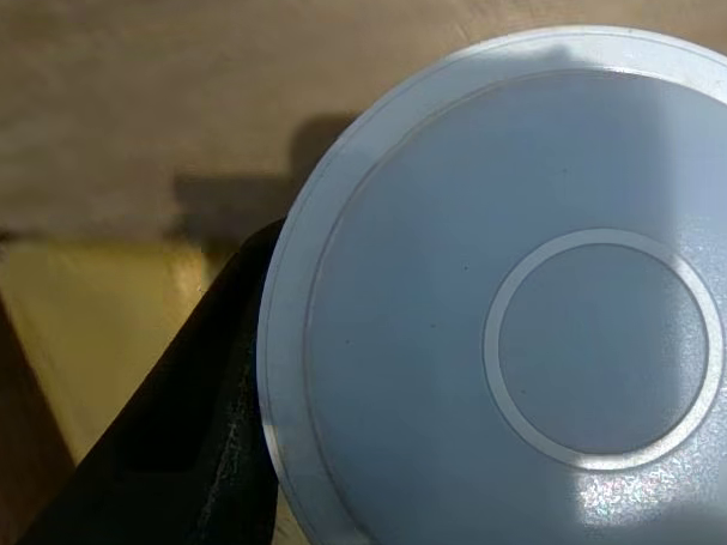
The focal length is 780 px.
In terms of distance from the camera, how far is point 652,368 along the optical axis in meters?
0.07

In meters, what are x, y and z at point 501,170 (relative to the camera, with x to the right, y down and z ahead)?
(0.013, -0.010, 0.074)

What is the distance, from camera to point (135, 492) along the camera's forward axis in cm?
7.3

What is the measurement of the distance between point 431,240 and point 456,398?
0.050 ft

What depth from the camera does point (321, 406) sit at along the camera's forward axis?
0.08m

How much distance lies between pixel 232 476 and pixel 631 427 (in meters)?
0.04

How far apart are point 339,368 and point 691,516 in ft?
0.12

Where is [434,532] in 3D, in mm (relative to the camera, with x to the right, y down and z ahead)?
(7, 25, 75)

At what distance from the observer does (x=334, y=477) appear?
0.256 ft

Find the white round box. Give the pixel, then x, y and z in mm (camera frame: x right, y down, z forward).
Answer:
(592, 347), at (22, 7, 71)

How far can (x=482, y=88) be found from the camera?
7.6cm

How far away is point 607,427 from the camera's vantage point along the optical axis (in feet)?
0.23

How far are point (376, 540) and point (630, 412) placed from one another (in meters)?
0.03

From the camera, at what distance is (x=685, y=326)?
0.230ft

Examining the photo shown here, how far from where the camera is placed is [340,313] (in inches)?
3.04

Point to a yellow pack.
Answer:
[89, 310]
